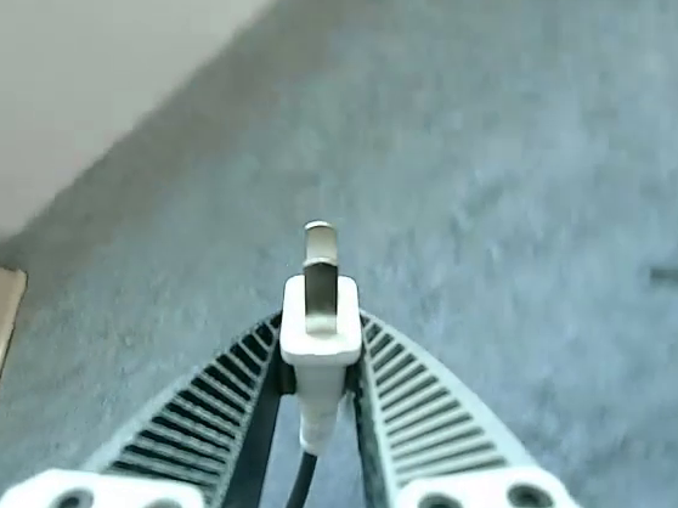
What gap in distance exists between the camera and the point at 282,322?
11.9 cm

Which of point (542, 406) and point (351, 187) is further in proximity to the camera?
point (351, 187)

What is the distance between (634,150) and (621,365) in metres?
0.077

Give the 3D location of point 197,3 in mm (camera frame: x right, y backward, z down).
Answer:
(-109, -421, -194)

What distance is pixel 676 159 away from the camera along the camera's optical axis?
18.8cm

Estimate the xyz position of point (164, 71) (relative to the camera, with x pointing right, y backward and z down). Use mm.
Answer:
(-147, -458, -154)

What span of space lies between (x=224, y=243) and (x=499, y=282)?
0.178 meters

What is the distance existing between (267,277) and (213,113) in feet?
0.601

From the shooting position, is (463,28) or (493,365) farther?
(463,28)

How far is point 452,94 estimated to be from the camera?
0.874ft

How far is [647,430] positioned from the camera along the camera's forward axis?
167mm

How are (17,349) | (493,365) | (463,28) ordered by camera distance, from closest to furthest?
(493,365) → (463,28) → (17,349)

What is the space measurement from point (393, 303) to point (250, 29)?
30.1 centimetres

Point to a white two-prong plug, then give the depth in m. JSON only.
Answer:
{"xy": [320, 315], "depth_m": 0.112}

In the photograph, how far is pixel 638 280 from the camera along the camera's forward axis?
181mm

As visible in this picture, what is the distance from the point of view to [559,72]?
23.2 centimetres

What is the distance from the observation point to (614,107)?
0.688 ft

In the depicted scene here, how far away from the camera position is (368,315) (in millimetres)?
124
